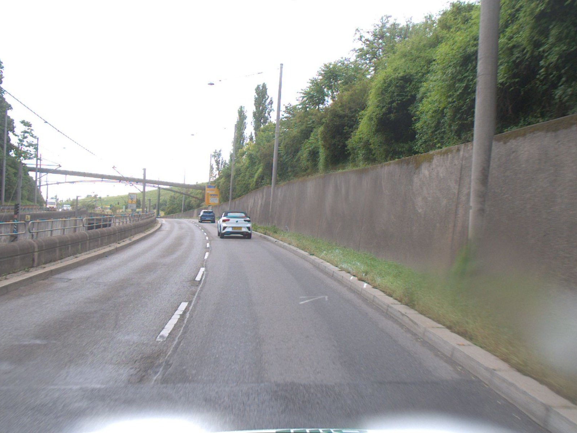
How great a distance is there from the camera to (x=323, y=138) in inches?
1227

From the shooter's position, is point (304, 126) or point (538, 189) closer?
point (538, 189)

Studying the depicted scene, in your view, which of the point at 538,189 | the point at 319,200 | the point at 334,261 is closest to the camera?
the point at 538,189

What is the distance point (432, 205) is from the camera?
12230mm

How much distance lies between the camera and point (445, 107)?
48.1 ft

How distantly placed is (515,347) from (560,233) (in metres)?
2.30

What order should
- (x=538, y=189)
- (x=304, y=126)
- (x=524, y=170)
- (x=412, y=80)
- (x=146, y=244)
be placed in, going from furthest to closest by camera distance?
(x=304, y=126)
(x=146, y=244)
(x=412, y=80)
(x=524, y=170)
(x=538, y=189)

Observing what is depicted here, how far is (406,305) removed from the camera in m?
8.84

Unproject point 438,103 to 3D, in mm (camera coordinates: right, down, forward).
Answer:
(3801, -2723, 14695)

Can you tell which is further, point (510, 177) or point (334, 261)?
point (334, 261)

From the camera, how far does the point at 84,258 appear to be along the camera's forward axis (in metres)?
16.1

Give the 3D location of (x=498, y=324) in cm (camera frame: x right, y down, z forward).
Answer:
(225, 110, 623)

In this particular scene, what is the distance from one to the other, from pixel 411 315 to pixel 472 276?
1.98 meters

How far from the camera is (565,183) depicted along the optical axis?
725 centimetres

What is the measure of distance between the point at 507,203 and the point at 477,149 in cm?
145

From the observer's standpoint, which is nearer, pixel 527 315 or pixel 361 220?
pixel 527 315

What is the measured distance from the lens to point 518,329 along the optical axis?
585 cm

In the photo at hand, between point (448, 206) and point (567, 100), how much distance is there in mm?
2751

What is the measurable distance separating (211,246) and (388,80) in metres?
11.1

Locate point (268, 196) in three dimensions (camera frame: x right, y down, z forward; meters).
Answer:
(-1.60, -1.54, 46.29)

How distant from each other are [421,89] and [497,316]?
11.2 meters

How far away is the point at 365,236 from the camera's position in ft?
58.3

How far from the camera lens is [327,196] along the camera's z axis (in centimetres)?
2506
